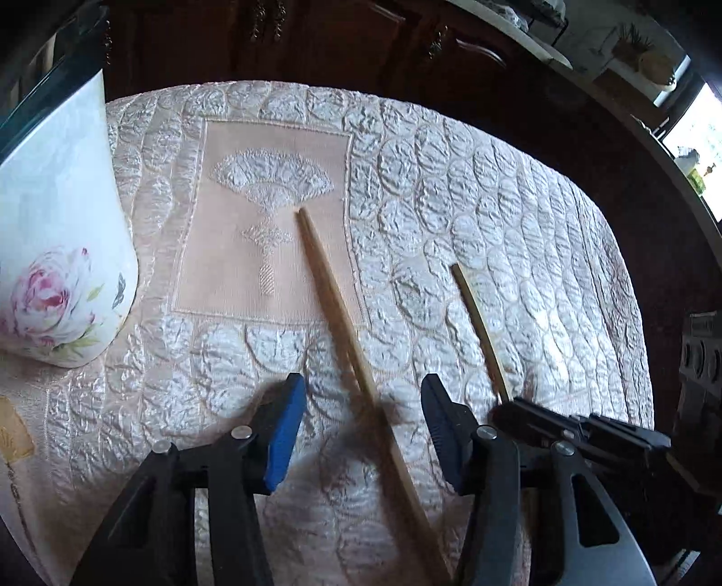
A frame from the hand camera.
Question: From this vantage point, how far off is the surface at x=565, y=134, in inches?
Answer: 19.8

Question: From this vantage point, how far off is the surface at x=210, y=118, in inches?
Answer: 5.1

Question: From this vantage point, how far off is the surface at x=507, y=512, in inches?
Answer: 1.7

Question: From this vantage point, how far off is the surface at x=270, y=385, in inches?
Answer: 4.6

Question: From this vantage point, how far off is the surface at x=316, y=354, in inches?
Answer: 5.1

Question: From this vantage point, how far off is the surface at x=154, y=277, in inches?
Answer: 4.6

